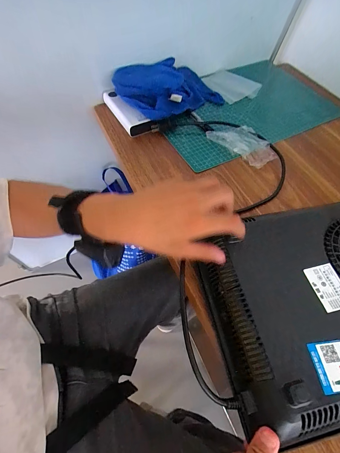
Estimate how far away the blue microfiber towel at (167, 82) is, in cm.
54.6
